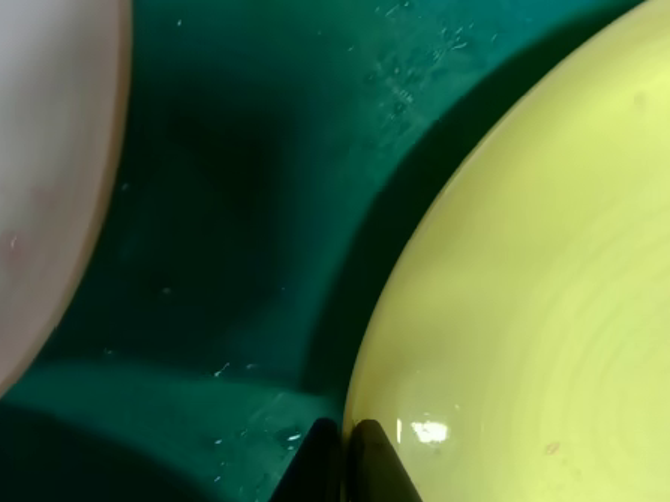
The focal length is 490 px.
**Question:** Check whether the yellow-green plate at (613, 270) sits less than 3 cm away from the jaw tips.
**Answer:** no

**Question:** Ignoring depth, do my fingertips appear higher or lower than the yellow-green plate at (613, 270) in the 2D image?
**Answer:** lower

